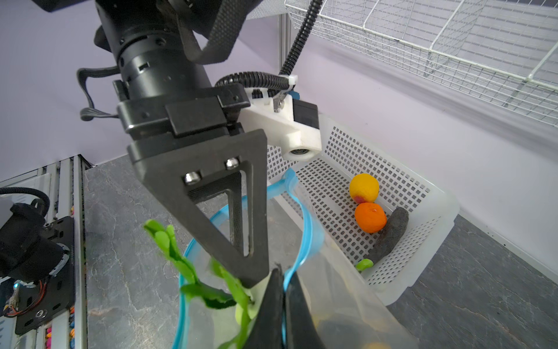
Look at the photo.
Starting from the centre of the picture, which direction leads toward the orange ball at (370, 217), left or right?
Right
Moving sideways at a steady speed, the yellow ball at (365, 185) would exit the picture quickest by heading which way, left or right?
Right
